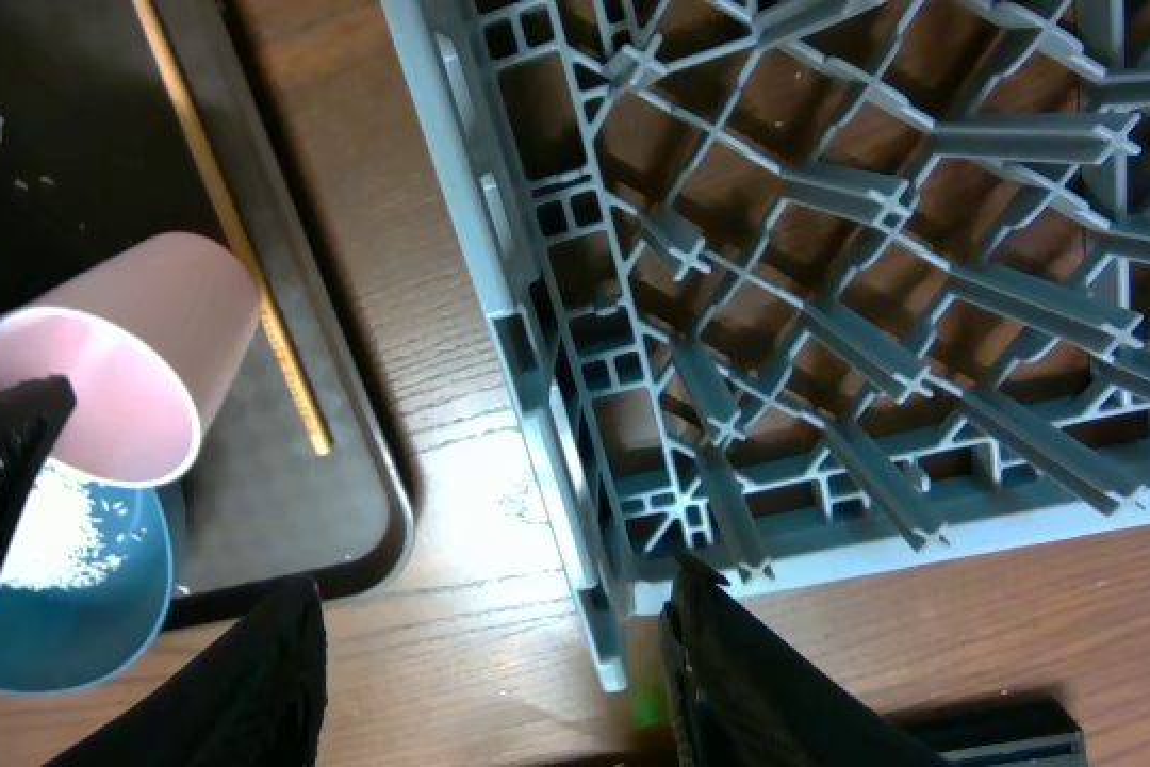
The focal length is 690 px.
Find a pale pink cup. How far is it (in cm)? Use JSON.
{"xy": [139, 329], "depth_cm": 22.2}
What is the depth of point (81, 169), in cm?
29.4
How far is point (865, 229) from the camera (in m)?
0.262
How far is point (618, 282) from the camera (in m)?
0.279
